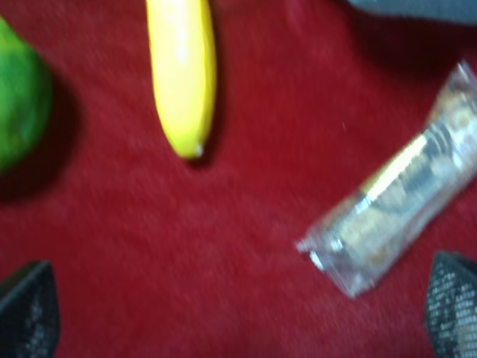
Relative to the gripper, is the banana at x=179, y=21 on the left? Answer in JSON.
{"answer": true}

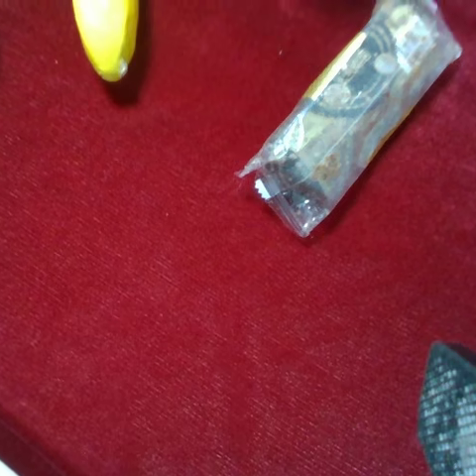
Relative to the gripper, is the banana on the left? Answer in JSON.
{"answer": true}

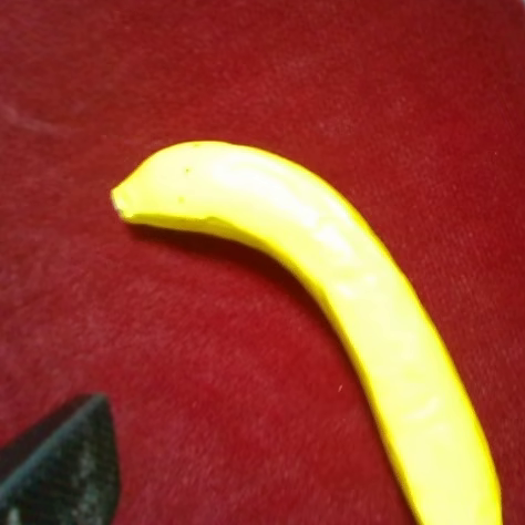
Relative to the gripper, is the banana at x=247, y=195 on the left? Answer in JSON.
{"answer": true}

